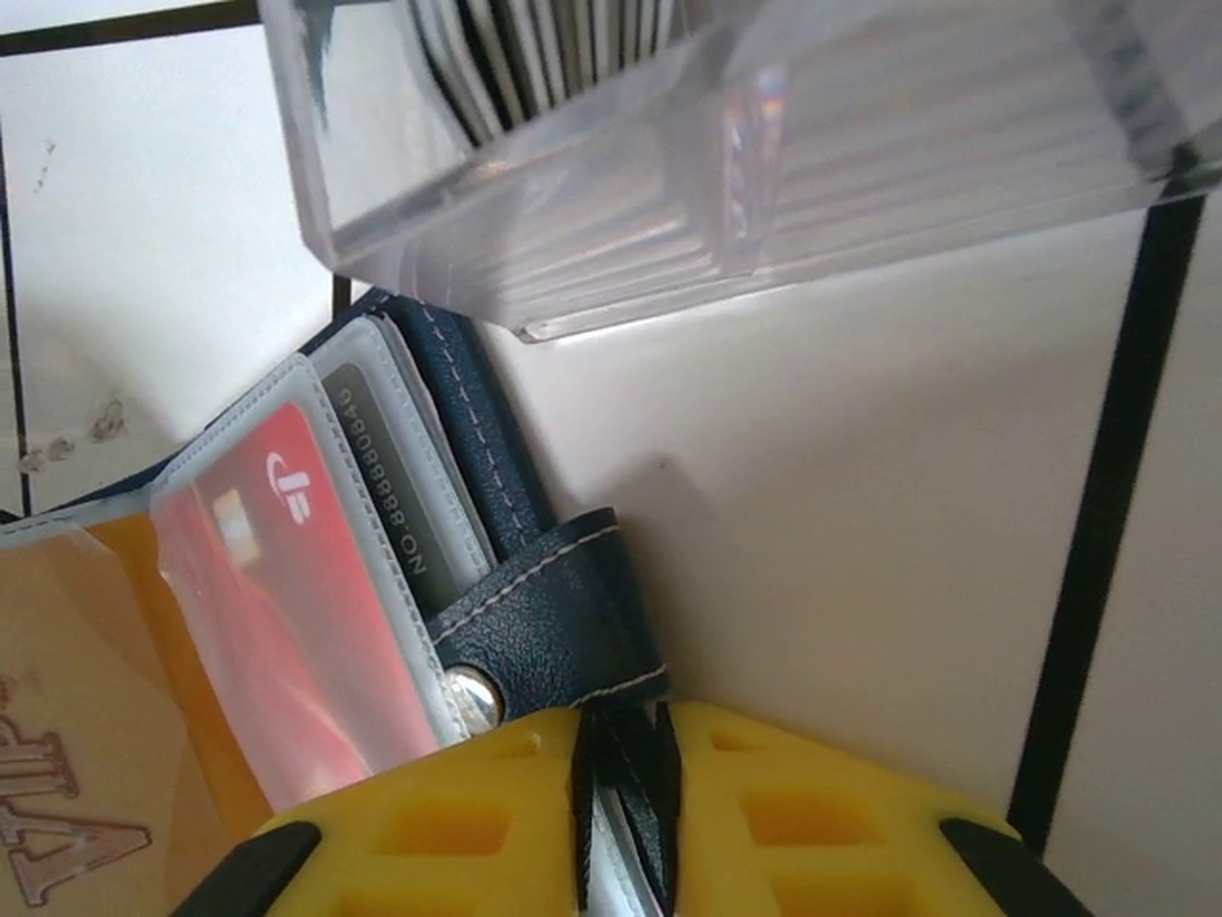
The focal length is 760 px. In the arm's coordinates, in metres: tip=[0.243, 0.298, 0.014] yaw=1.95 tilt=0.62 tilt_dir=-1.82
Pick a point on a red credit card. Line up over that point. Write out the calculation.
Red credit card: pixel (264, 568)
Spot straight below the gripper: (627, 745)
Gap right in the picture ≈ -0.059 m
Gap up in the picture ≈ 0.018 m
Picture right, in the arm's axes = (cos(yaw), sin(yaw)) = (cos(1.95), sin(1.95)) = (-0.370, 0.929)
Picture up, in the arm's axes = (-sin(yaw), cos(yaw)) = (-0.929, -0.370)
Move = gap right · picture right + gap up · picture up = -0.059 · (-0.370, 0.929) + 0.018 · (-0.929, -0.370) = (0.005, -0.061) m
Goal = tip + move = (0.243, 0.298) + (0.005, -0.061) = (0.248, 0.237) m
Distance to move = √(0.005² + (-0.061)²) = 0.061 m
Lined up before the move (within 0.02 m)? 0.061 ≥ 0.02, so no
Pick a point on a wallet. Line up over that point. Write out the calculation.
Wallet: pixel (226, 640)
Spot straight below the gripper: (627, 745)
Gap right in the picture ≈ -0.071 m
Gap up in the picture ≈ 0.005 m
Picture right, in the arm's axes = (cos(yaw), sin(yaw)) = (cos(1.95), sin(1.95)) = (-0.370, 0.929)
Picture up, in the arm's axes = (-sin(yaw), cos(yaw)) = (-0.929, -0.370)
Move = gap right · picture right + gap up · picture up = -0.071 · (-0.370, 0.929) + 0.005 · (-0.929, -0.370) = (0.022, -0.068) m
Goal = tip + move = (0.243, 0.298) + (0.022, -0.068) = (0.265, 0.230) m
Distance to move = √(0.022² + (-0.068)²) = 0.071 m
Lined up before the move (within 0.02 m)? 0.071 ≥ 0.02, so no
